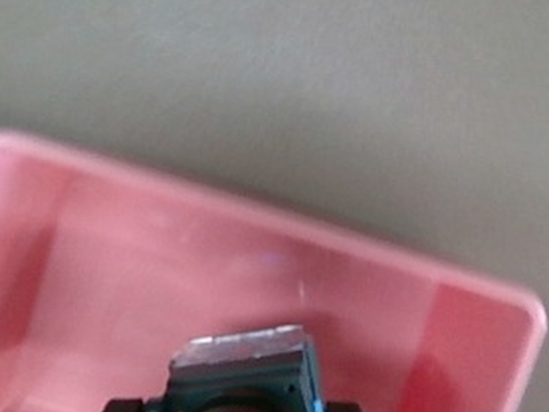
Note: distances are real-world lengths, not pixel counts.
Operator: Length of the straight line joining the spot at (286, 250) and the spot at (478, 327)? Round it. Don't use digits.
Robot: seven centimetres
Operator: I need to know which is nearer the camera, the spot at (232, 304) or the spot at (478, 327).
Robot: the spot at (478, 327)
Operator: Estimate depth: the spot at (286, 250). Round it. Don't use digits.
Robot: twenty-five centimetres
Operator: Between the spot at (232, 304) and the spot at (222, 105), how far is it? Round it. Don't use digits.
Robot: seven centimetres
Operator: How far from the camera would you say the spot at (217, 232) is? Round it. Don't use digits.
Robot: twenty-five centimetres
